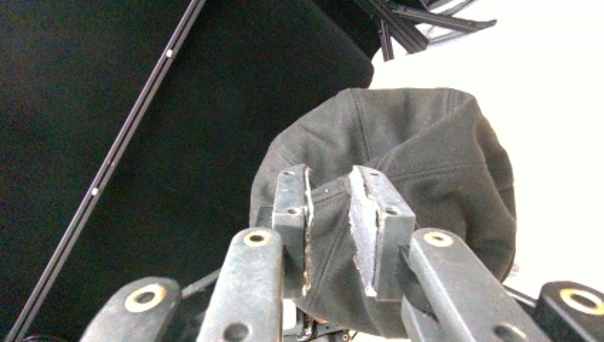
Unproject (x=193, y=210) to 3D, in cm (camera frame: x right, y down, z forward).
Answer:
(-41.5, 14.8, 119.2)

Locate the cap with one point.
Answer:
(428, 185)

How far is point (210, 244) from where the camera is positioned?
1248 millimetres

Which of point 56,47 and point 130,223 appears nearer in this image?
point 56,47

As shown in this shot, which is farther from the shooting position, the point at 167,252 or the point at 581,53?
the point at 167,252

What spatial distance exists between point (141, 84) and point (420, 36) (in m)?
1.063

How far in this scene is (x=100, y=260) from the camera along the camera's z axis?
109.0cm

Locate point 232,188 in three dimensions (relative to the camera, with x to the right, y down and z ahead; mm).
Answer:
(-272, 68, 1241)

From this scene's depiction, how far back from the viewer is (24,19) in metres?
0.882

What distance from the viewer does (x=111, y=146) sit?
1.021 metres

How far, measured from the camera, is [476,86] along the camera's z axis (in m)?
0.460

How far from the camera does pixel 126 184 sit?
107.5 cm

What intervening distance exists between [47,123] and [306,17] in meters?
0.976

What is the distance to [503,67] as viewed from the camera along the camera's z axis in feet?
1.424

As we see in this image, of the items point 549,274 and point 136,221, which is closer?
point 549,274

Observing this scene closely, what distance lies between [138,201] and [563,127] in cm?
116.9

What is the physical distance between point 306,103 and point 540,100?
99.2 cm

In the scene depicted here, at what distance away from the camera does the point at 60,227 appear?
39.83 inches
